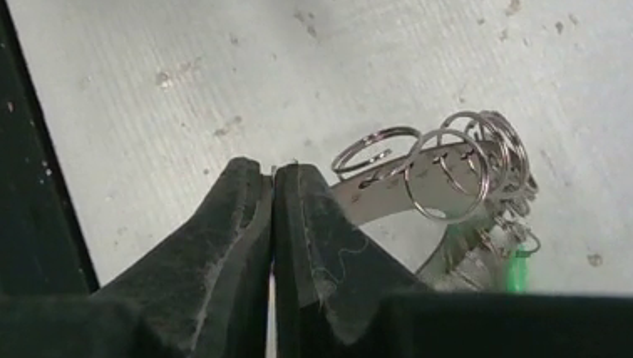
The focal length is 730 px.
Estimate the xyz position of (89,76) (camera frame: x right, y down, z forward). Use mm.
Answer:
(-104, -47, 325)

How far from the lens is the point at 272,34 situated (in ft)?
1.03

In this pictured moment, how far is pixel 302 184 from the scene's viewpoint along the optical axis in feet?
0.42

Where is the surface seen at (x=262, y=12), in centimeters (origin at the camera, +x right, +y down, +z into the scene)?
(-2.4, -7.4, 31.6)

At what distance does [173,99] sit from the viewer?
0.32 m

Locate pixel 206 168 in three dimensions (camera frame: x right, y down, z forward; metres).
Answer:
(-0.048, -0.005, 0.315)

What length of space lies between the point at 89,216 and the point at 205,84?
7.7 cm

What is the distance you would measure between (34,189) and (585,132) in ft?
0.78

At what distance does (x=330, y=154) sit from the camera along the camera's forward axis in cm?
30.9

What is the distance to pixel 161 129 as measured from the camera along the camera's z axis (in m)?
0.32

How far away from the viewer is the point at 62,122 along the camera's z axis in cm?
32.5

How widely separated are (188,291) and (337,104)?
23.3 cm

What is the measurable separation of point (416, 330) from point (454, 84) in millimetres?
278

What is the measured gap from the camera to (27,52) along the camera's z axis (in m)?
0.33

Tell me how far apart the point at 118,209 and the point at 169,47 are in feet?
0.25

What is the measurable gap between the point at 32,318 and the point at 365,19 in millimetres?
288

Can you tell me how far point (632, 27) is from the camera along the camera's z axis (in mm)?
296

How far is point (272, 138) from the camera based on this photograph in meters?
0.31
